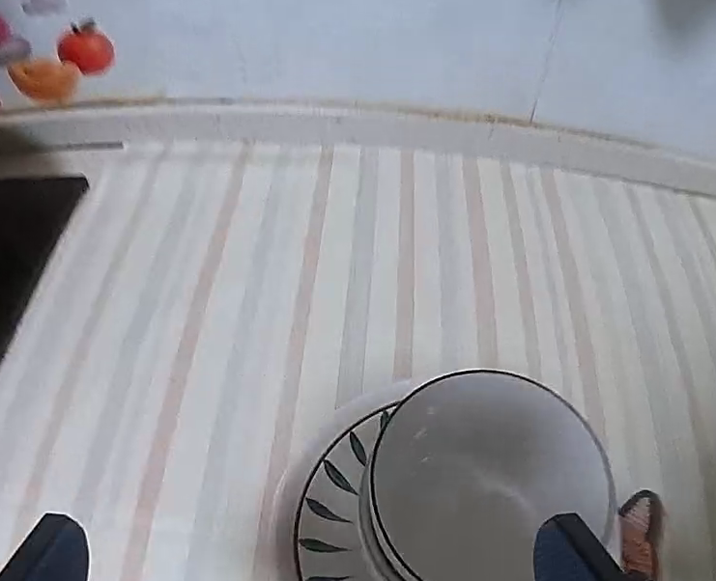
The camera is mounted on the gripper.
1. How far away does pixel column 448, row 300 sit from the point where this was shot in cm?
48.1 cm.
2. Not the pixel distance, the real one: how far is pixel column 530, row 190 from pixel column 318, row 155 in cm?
21.7 cm.
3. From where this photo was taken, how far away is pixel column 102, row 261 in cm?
49.3 cm.
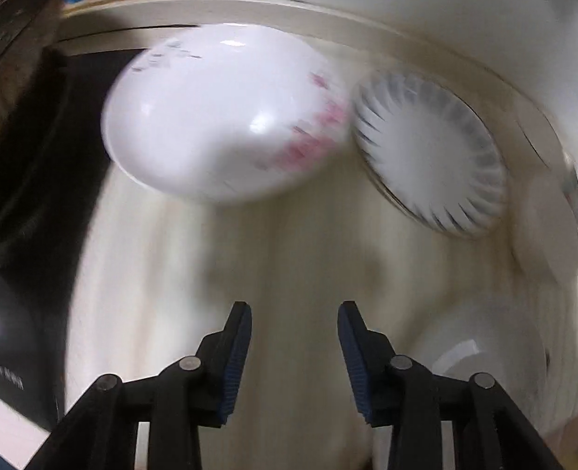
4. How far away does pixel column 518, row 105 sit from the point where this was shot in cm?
34.1 cm.
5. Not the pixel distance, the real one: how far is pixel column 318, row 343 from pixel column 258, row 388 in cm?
6.1 cm.
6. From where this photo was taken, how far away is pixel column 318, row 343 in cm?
21.9 cm.
